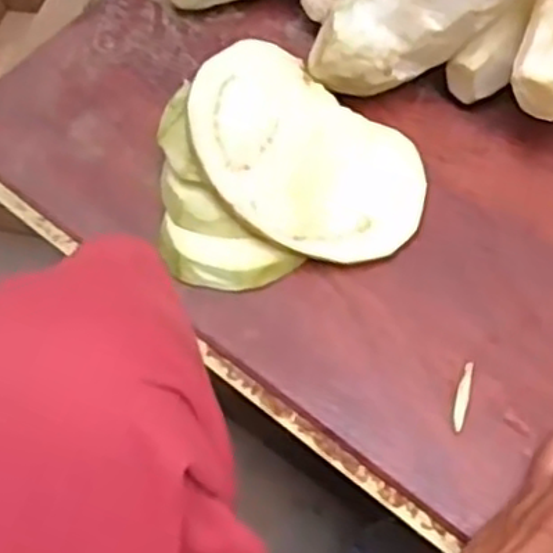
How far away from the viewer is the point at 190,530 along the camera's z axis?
12.94 inches

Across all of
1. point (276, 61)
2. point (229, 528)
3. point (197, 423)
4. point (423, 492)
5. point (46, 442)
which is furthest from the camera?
point (276, 61)

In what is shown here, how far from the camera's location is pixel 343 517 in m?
0.69

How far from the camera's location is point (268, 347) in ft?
1.49

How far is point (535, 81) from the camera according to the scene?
0.45 metres

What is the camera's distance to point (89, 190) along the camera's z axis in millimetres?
495

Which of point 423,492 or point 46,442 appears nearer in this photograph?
point 46,442

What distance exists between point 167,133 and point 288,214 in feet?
0.27

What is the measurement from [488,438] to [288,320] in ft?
0.39

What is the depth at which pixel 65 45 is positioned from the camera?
0.54 m

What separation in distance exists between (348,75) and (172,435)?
0.26 meters

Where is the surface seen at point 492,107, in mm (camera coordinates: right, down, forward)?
(131, -102, 511)

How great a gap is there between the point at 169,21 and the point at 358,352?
0.25 m

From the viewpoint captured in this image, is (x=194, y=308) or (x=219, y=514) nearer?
(x=219, y=514)

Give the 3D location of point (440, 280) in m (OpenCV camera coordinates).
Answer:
(0.089, 0.002, 0.466)

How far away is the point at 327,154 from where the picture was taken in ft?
1.53

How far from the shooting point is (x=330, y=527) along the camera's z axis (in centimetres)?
68.6

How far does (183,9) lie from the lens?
0.54 metres

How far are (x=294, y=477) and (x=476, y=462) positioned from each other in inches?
11.39

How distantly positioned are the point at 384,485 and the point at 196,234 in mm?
161

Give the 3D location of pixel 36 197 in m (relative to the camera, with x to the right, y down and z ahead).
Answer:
(-0.133, -0.045, 0.493)

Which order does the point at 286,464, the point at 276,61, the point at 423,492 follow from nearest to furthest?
the point at 423,492 < the point at 276,61 < the point at 286,464

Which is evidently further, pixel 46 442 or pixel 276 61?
pixel 276 61
